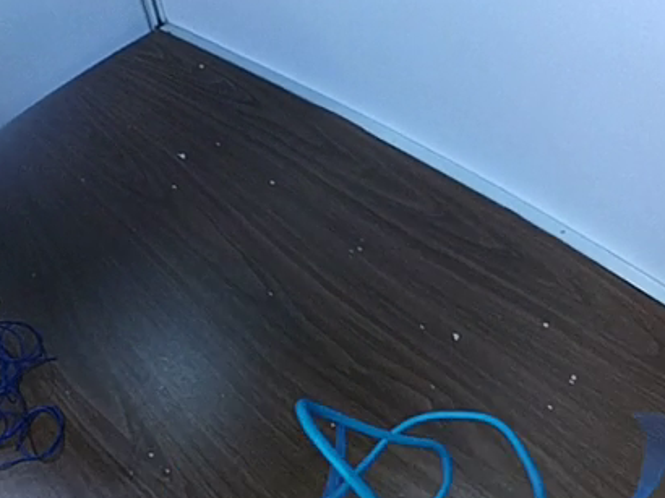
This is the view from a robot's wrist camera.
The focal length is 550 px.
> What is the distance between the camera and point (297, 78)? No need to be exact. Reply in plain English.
Maybe 76 cm.
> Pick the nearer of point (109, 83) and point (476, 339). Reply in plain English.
It looks like point (476, 339) is nearer.
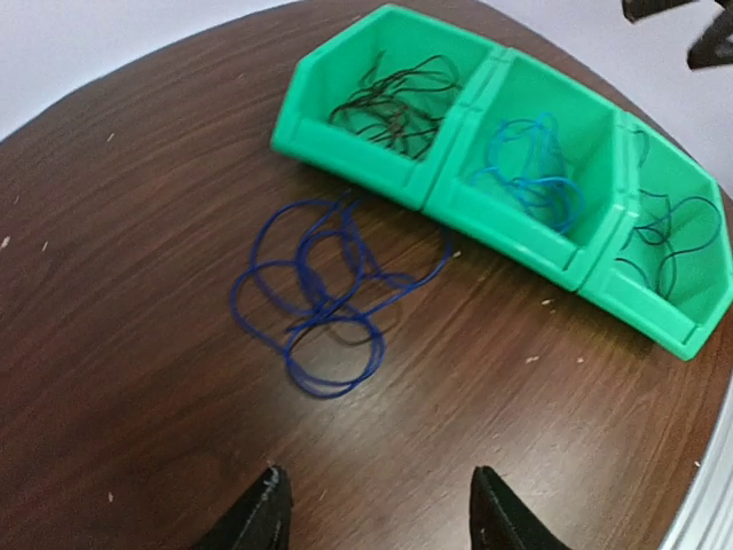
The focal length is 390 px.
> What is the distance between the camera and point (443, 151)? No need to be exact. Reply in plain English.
Maybe 23 cm.
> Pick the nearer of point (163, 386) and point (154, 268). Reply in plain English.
It looks like point (163, 386) is nearer.
